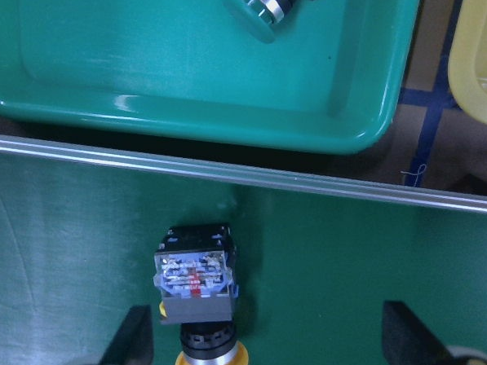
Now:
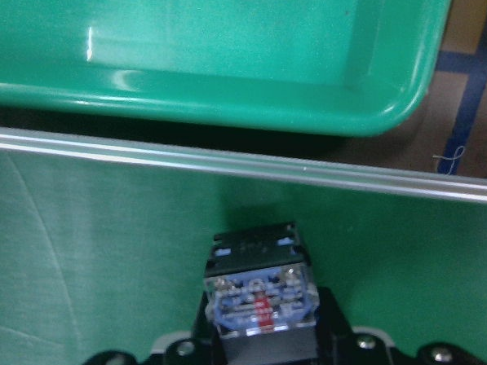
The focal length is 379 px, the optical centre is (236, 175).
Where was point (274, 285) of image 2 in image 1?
moved
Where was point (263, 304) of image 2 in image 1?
moved
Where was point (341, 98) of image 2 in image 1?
[325, 125]
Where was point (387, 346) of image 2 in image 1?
on the gripper
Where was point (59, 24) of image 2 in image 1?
[99, 60]
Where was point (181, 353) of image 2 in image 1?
on the gripper
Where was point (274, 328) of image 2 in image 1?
moved
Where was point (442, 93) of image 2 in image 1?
[406, 121]
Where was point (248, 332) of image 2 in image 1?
moved
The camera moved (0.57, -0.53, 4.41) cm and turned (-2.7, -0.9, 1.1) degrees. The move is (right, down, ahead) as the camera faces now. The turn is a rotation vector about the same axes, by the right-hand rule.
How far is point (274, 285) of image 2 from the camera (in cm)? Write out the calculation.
In image 1: it moved, so can't triangulate
Depth ≈ 12.2 cm
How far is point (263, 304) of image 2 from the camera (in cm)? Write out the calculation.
In image 1: it moved, so can't triangulate
Depth ≈ 12.0 cm
